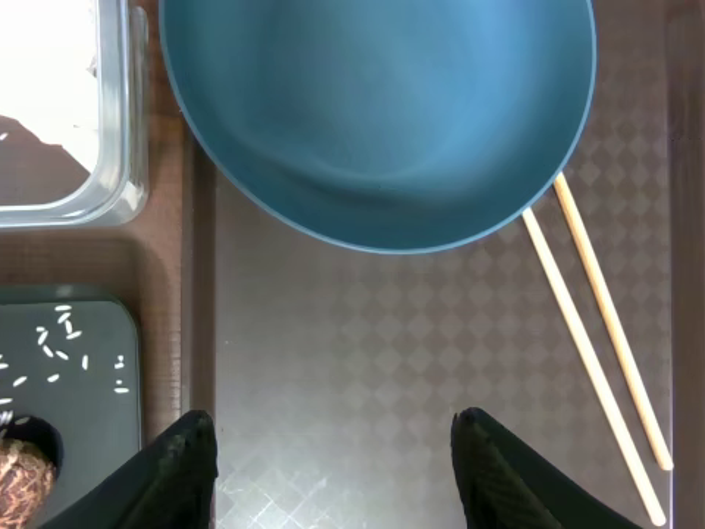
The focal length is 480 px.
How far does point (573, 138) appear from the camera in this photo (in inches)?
9.03

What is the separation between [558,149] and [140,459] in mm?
227

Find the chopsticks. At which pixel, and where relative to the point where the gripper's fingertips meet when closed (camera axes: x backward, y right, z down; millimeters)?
(582, 340), offset (-188, 138, 10)

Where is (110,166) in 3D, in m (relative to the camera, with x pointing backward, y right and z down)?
(-0.140, -0.073, -0.029)

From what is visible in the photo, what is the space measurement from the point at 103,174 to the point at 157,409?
0.138m

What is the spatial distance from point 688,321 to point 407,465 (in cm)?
19.6

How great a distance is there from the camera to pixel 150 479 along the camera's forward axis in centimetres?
6.4

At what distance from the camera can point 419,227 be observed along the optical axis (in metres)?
0.237

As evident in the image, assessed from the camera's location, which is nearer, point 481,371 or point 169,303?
point 169,303

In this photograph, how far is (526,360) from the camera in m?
0.275

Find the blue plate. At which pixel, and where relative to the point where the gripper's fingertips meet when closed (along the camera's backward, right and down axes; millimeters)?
(375, 102), offset (-164, 16, -122)

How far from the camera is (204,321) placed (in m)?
0.237

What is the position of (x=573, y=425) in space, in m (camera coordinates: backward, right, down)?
(-0.281, 0.128, 0.094)

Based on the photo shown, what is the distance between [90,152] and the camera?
212 mm

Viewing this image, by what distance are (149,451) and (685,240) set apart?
0.330 metres

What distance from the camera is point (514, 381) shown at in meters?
0.273

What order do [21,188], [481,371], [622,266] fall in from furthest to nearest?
1. [622,266]
2. [481,371]
3. [21,188]

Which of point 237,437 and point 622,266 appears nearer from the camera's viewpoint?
point 237,437

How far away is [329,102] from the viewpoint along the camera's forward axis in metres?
0.253
